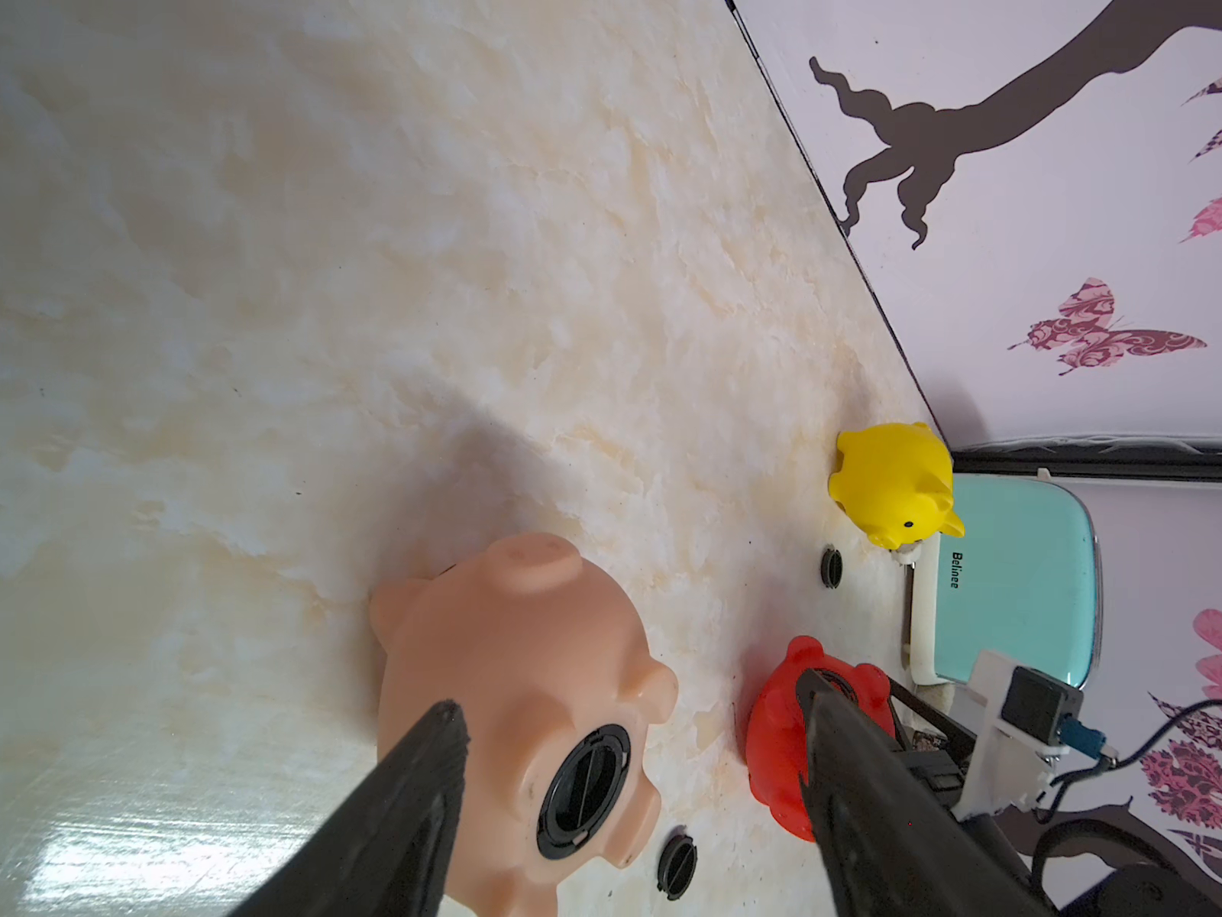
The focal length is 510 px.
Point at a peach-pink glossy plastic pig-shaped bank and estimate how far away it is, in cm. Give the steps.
Pixel: (522, 638)
Edges: (456, 564), (595, 856)
Size in pixels = √((595 − 456)² + (856 − 564)²) = 323 px
True size ≈ 11.3 cm
Depth = focal length × true size / size in pixels = 510 × 11.3 / 323 = 17.8 cm
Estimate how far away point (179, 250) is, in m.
0.176
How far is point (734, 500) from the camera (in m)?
0.413
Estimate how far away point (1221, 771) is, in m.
0.616
